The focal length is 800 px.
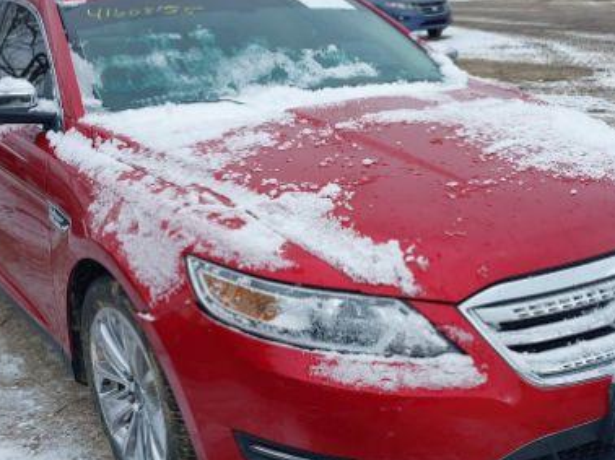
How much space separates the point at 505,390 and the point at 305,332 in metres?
0.49

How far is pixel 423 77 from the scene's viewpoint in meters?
3.57

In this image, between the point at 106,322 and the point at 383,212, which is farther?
the point at 106,322

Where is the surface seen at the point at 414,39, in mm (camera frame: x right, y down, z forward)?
(522, -928, 4006)

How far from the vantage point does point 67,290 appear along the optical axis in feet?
9.03

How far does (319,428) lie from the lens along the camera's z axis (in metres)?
1.88

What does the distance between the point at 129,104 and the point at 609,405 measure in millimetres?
1941

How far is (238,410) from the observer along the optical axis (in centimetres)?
200

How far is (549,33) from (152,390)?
51.4ft

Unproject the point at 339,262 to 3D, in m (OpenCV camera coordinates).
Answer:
(0.08, 0.08, 1.95)

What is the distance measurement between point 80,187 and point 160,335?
2.33 feet

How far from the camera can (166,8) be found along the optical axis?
3.42 m

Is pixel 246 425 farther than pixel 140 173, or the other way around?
pixel 140 173

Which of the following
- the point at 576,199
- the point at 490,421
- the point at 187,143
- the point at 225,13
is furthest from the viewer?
the point at 225,13

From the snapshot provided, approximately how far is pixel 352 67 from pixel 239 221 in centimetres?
159

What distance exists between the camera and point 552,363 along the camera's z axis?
1.91 m

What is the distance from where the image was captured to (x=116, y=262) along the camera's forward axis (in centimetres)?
232

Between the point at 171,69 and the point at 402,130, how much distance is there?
39.8 inches

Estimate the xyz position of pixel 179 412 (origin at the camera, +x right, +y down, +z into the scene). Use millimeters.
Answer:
(-355, 507, 2212)

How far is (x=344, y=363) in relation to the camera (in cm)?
186

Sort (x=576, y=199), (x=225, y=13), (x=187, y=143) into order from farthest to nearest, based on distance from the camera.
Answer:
(x=225, y=13) > (x=187, y=143) > (x=576, y=199)

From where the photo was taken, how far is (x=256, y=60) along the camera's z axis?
3329mm

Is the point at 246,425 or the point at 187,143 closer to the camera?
the point at 246,425
